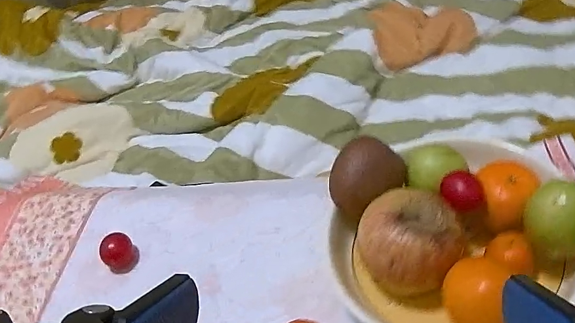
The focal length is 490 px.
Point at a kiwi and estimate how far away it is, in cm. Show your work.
Position in the image: (366, 167)
Opposite edges: (332, 199), (392, 150)
Size in pixels = √((392 - 332)² + (199 - 150)²) = 77 px
Real size ≈ 5.7 cm
Distance = focal length · real size / size in pixels = 490 · 5.7 / 77 = 36.3 cm
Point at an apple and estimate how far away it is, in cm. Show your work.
Position in the image: (429, 164)
Opposite edges: (408, 173), (466, 161)
Size in pixels = √((466 - 408)² + (173 - 161)²) = 59 px
Real size ≈ 4.6 cm
Distance = focal length · real size / size in pixels = 490 · 4.6 / 59 = 38.2 cm
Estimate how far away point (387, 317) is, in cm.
32.7
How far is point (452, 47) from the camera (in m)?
0.920
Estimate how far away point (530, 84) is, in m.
0.800
